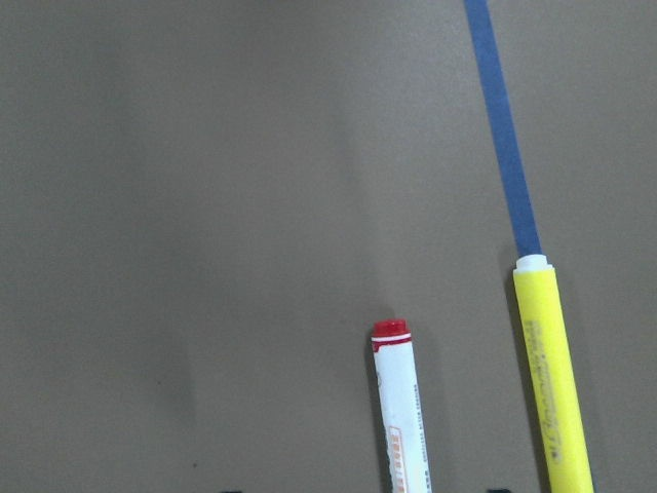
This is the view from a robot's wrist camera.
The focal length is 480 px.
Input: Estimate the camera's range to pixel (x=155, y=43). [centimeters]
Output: Approximately 21 centimeters.
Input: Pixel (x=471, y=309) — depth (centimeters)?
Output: Approximately 20 centimeters.
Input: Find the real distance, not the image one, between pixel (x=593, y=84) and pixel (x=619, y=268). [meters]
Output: Approximately 0.08 meters.
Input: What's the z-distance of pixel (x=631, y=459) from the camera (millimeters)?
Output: Approximately 192 millimeters.
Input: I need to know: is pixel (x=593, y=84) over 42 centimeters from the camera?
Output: No.
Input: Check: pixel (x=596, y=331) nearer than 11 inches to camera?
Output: Yes.
